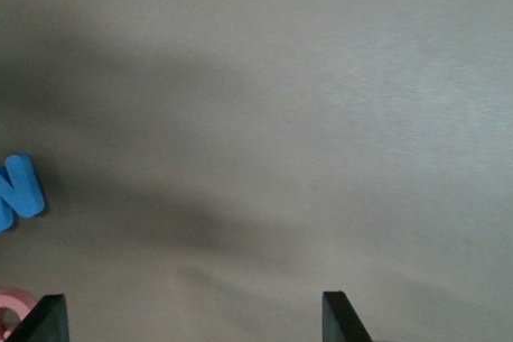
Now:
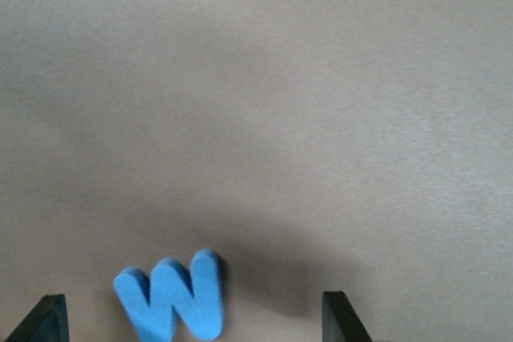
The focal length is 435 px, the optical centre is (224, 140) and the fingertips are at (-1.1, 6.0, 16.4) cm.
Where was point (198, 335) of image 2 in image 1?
[22, 214]
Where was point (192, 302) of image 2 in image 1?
[12, 190]
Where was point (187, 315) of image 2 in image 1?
[12, 201]
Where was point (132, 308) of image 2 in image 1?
out of view
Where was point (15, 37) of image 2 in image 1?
out of view
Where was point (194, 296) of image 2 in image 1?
[13, 186]
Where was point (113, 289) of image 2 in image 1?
out of view
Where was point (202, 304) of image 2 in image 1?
[20, 191]
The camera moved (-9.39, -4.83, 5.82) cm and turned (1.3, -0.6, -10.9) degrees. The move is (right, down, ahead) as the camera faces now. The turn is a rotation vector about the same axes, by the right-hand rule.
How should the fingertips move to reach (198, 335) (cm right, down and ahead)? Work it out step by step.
Same point in image 1: (22, 214)
Lens distortion: small
Corrected for the turn = (22, 214) rotated by (-1.3, 0.6, 10.9) degrees = (16, 185)
Parallax in x = 16 − 198 = -182 px
Pixels from centre = 16 − 224 = -208 px
Depth = (focal length × move right − pixels from centre × move ahead) / parallax = (435 × (-9.39) − (-208) × 5.82) / (-182) = (-4084.65 − (-1210.56)) / (-182) = -2874.09 / (-182) = 15.8 cm
Right of the camera = (x − centre x) × depth / focal length = (198 − 224) × 15.8 / 435 = -0.9 cm
Down from the camera = (y − centre y) × depth / focal length = (335 − 140) × 15.8 / 435 = 7.1 cm
Offset = (right, down, depth) − fingertips = (-0.9, 7.1, 15.8) − (-1.1, 6.0, 16.4) = (0.2, 1.1, -0.6) cm
Would the fingertips close on that exact spot? maybe
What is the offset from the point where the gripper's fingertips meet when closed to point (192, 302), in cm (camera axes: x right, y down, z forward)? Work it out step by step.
Same point in image 1: (12, 190)
Lens distortion: small
Corrected for the turn = (12, 190) rotated by (-1.3, 0.6, 10.9) degrees = (11, 159)
Parallax in x = 11 − 192 = -181 px
Pixels from centre = 11 − 224 = -213 px
Depth = (focal length × move right − pixels from centre × move ahead) / parallax = (435 × (-9.39) − (-213) × 5.82) / (-181) = (-4084.65 − (-1239.66)) / (-181) = -2844.99 / (-181) = 15.7 cm
Right of the camera = (x − centre x) × depth / focal length = (192 − 224) × 15.7 / 435 = -1.2 cm
Down from the camera = (y − centre y) × depth / focal length = (302 − 140) × 15.7 / 435 = 5.8 cm
Offset = (right, down, depth) − fingertips = (-1.2, 5.8, 15.7) − (-1.1, 6.0, 16.4) = (-0.1, -0.2, -0.7) cm
Would the fingertips close on that exact spot? yes
